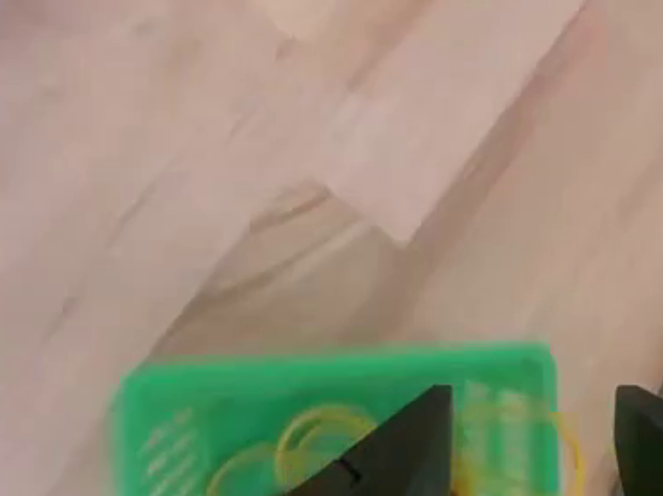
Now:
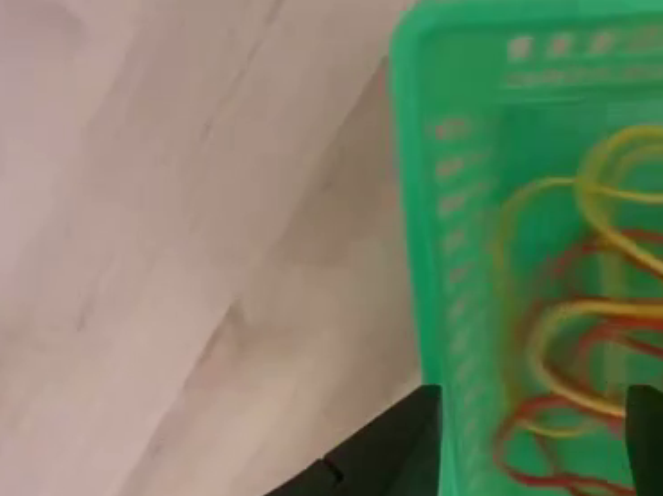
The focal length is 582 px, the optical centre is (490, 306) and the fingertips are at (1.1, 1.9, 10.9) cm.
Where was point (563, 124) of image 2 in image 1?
[264, 409]
